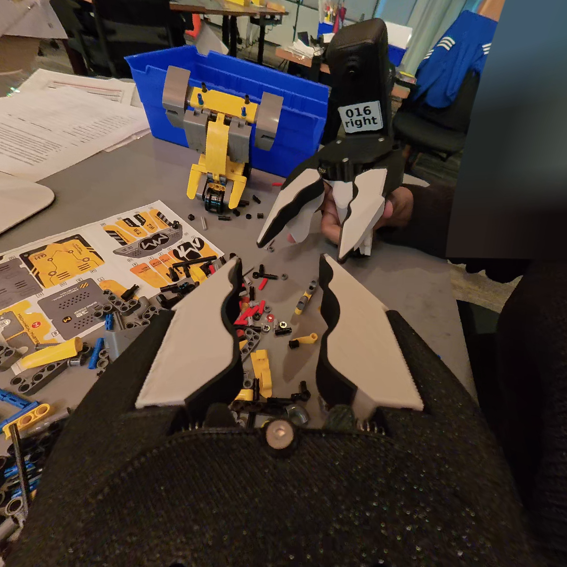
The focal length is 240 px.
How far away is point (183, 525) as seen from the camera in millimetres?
40

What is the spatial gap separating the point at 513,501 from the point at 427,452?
1.5 centimetres

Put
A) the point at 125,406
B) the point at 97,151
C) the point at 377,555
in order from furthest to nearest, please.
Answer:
the point at 97,151 > the point at 125,406 > the point at 377,555

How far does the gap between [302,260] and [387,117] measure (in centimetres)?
16.5

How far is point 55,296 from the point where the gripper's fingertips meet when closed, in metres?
0.210

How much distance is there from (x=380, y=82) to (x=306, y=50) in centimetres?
158.2

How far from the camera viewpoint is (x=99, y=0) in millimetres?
1254

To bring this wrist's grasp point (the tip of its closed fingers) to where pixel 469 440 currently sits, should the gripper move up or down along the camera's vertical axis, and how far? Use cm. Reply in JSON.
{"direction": "down", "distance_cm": 5.1}

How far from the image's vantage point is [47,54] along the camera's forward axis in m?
2.445

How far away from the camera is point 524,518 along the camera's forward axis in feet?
0.543

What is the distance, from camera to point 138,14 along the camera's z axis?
1410mm

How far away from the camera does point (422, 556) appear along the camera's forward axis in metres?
0.037

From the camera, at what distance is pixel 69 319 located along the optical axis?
7.83 inches

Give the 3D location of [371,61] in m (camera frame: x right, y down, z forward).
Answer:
(0.068, -0.171, 0.183)

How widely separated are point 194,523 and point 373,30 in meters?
0.272

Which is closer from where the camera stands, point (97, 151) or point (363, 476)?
point (363, 476)

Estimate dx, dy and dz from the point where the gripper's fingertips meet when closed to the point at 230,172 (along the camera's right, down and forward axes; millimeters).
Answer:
(-68, -130, 156)

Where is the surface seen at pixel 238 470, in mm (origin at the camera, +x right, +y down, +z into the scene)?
(-9, 37, 47)

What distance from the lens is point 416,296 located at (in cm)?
30.0

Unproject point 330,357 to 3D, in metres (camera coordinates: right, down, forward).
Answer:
(0.015, 0.023, 0.074)

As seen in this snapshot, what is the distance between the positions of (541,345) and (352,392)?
0.733ft

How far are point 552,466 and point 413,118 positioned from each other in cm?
225.0

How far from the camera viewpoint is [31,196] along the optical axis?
27.1cm

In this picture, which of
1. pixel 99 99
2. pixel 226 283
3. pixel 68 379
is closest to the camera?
pixel 226 283

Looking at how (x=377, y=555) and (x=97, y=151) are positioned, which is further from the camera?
(x=97, y=151)

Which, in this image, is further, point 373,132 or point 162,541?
point 373,132

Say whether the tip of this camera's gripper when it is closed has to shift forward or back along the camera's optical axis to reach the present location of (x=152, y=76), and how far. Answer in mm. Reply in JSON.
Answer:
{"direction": "forward", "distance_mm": 185}
